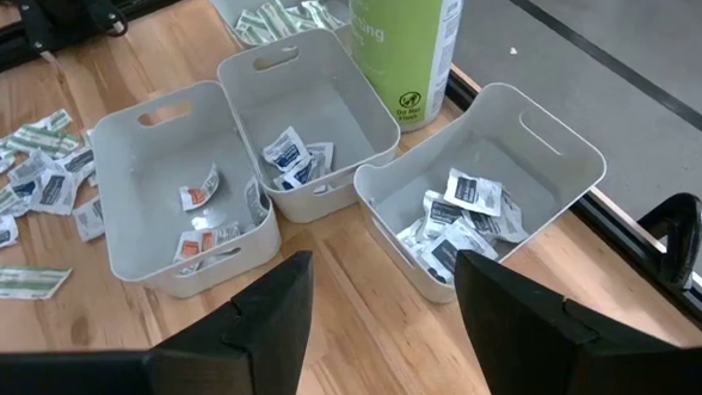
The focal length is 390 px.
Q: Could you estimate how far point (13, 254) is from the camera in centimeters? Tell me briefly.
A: In camera coordinates, point (13, 254) has a depth of 40.8 centimetres.
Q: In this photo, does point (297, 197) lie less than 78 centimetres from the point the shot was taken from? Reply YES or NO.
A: YES
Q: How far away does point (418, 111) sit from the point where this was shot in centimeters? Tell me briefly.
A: In camera coordinates, point (418, 111) has a depth of 43.1 centimetres.
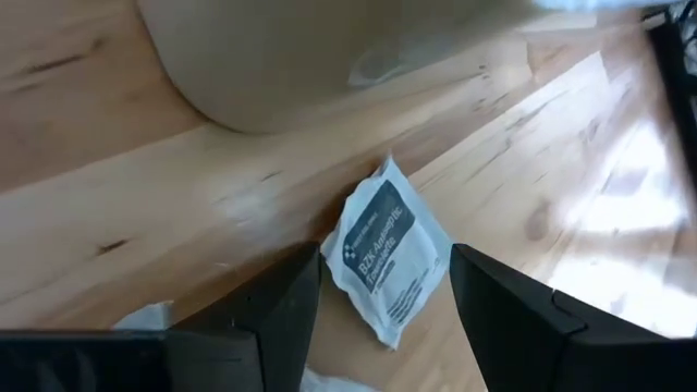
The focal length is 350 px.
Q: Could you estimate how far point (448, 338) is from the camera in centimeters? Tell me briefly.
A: In camera coordinates, point (448, 338) has a depth of 12.8 centimetres.
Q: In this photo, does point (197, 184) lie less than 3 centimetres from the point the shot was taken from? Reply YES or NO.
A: NO
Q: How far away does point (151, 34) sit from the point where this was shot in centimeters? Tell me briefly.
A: In camera coordinates, point (151, 34) has a depth of 7.6 centimetres.
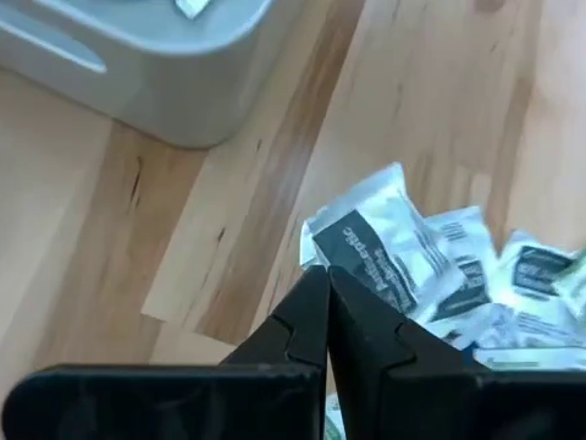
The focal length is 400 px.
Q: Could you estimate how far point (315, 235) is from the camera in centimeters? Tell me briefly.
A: In camera coordinates, point (315, 235) has a depth of 11.8 centimetres.
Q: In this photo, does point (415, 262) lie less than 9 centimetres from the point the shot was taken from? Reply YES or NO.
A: NO
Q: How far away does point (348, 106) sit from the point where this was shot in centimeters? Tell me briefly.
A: In camera coordinates, point (348, 106) has a depth of 19.0 centimetres.
